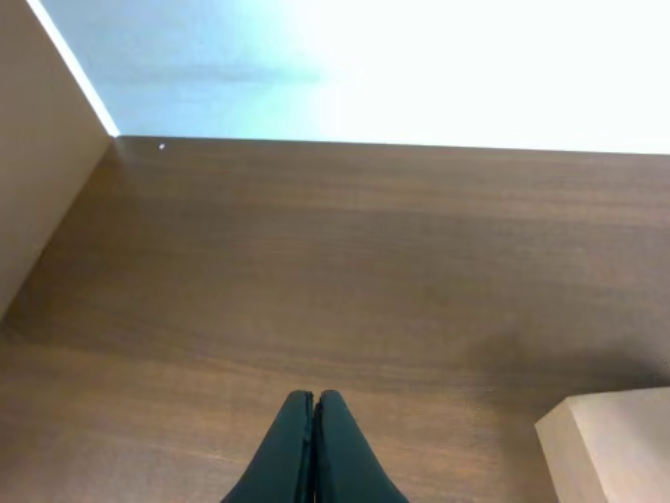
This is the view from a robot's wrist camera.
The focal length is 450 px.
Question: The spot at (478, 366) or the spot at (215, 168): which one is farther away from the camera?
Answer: The spot at (215, 168) is more distant.

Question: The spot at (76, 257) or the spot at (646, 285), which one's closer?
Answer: The spot at (646, 285) is closer to the camera.

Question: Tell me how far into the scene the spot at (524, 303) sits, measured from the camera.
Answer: Its depth is about 576 millimetres.

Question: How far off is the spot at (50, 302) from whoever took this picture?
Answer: Estimated at 629 millimetres.

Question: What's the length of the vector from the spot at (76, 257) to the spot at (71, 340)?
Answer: Around 144 millimetres, point to point.

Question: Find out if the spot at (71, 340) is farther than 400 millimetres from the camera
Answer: Yes.

